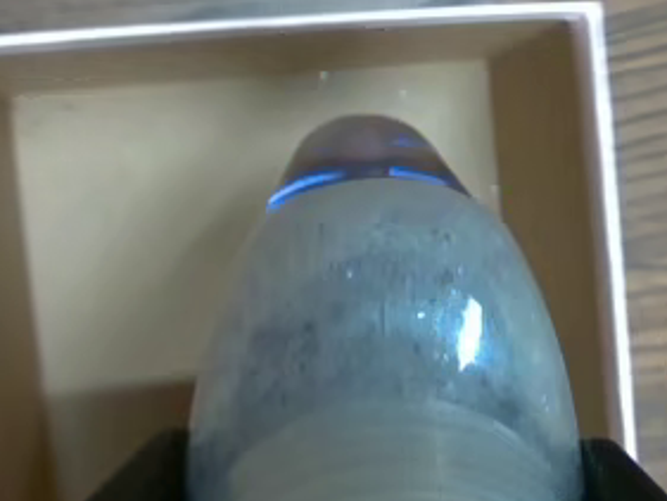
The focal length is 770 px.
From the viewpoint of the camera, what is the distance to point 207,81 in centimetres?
29.2

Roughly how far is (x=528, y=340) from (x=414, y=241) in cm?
1.8

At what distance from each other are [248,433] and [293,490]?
1.2 cm

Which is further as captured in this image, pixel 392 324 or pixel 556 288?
pixel 556 288

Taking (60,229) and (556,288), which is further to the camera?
(60,229)

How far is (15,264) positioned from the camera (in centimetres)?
28.2

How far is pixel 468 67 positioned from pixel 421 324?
231 millimetres

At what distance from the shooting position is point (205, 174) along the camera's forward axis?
29.6 cm

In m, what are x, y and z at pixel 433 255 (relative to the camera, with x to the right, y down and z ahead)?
(0.012, 0.000, 0.093)

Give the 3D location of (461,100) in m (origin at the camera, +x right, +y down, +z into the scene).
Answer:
(0.051, -0.059, 0.300)

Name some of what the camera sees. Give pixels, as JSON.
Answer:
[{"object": "clear grey bottle", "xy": [378, 388]}]

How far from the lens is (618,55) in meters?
0.305

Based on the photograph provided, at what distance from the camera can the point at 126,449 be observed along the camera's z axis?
305 mm

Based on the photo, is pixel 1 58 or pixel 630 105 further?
pixel 630 105

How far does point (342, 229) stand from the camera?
9.8cm

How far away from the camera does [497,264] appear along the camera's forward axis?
0.314ft

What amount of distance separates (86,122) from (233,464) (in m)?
0.233

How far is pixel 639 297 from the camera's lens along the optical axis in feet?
1.037
